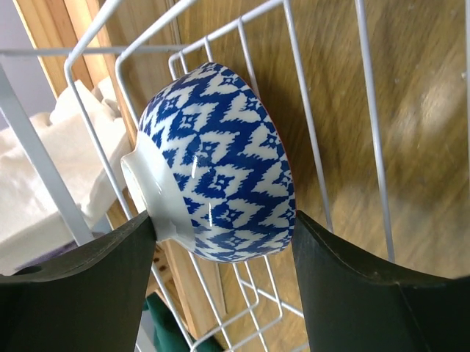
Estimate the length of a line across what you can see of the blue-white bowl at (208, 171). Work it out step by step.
Physical size ≈ 9.3 cm
Edges: (164, 88), (253, 256)
Apparent size = √((253 − 164)² + (256 − 88)²) = 190 px
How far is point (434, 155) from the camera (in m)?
0.115
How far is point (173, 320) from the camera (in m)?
0.510
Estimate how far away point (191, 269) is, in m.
0.308
